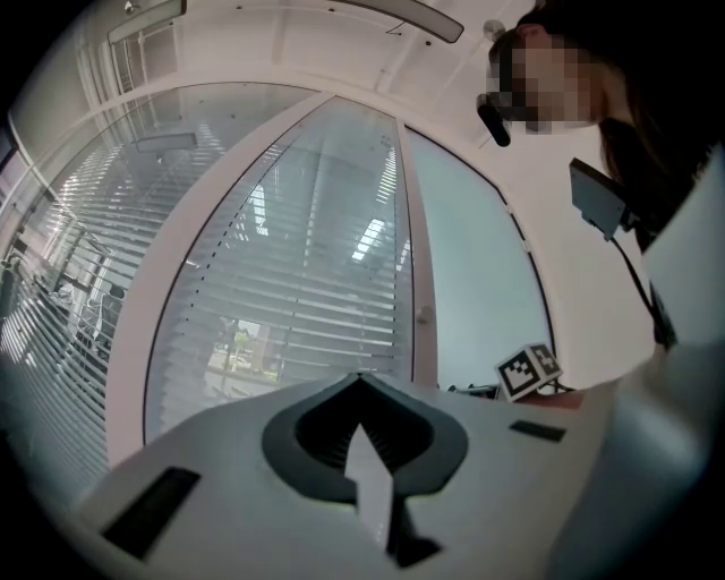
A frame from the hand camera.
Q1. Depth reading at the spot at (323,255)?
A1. 0.300 m

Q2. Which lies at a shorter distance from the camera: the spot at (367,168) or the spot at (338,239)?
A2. The spot at (338,239)

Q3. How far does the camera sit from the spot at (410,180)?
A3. 0.481 m

